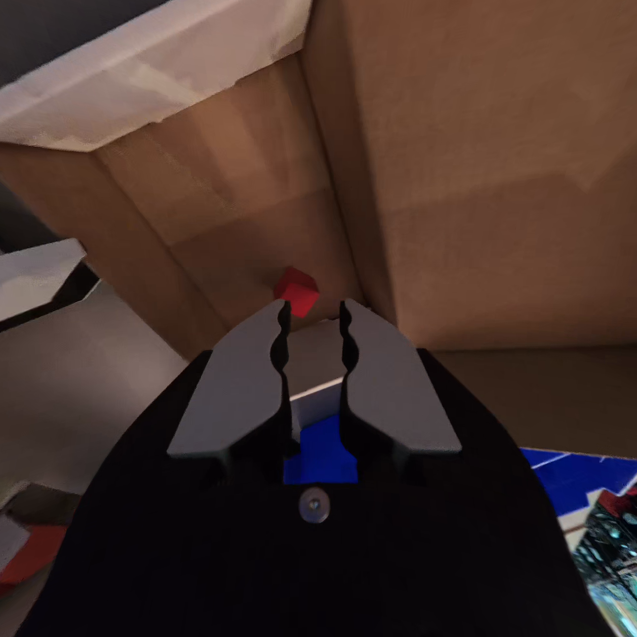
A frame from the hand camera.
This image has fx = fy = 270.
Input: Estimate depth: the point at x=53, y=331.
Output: Its depth is about 16.4 centimetres.
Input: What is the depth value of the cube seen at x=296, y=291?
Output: Approximately 15.6 centimetres.
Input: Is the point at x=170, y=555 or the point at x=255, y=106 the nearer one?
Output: The point at x=170, y=555, I think.
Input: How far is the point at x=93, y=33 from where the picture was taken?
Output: It's 9.8 centimetres away.
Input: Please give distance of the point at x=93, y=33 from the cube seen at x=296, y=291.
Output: Approximately 12.7 centimetres.
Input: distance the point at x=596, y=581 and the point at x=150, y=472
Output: Best guess: 647.2 centimetres.
